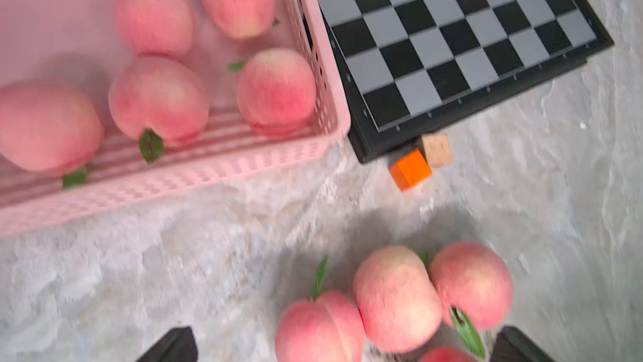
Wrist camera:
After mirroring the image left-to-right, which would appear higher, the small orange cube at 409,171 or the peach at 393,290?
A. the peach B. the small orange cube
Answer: B
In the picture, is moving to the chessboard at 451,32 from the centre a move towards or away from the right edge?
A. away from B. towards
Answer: B
